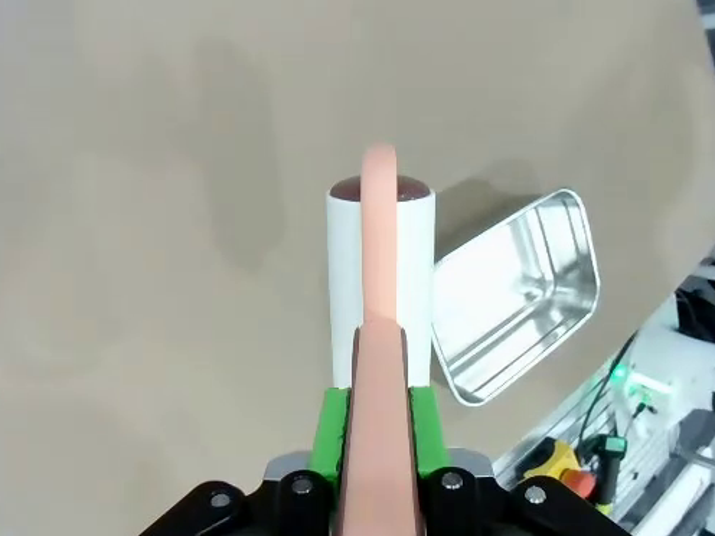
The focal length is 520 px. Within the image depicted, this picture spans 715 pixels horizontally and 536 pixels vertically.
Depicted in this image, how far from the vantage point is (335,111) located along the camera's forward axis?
37.2cm

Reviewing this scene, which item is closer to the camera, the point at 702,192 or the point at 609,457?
the point at 702,192

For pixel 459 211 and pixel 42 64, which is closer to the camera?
pixel 42 64

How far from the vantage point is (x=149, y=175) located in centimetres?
31.8

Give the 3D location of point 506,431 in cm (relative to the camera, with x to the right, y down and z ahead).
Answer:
(14.9, 16.4, 49.3)

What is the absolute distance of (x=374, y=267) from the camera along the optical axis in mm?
172

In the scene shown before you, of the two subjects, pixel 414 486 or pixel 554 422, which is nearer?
pixel 414 486

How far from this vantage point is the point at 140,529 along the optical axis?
1.100 ft

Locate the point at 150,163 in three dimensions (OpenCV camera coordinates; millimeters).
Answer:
(-134, -68, 317)

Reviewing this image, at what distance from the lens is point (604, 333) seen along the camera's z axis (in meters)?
0.550

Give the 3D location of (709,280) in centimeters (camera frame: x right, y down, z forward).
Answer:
(144.7, 4.3, 181.7)

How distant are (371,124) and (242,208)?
11.7 cm

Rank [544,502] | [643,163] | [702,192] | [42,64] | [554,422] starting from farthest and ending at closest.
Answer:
1. [554,422]
2. [702,192]
3. [643,163]
4. [42,64]
5. [544,502]

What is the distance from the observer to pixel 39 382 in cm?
29.6

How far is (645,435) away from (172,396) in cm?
88.7

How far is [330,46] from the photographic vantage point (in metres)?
0.364

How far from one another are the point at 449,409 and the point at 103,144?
1.162ft

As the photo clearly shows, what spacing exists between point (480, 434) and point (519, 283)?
150 mm

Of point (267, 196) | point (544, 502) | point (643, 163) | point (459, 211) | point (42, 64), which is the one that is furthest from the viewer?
point (643, 163)

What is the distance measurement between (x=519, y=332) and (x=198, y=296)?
0.284 m

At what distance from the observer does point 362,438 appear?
0.122m

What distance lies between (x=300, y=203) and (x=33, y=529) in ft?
1.030

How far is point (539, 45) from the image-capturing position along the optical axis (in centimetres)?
45.9
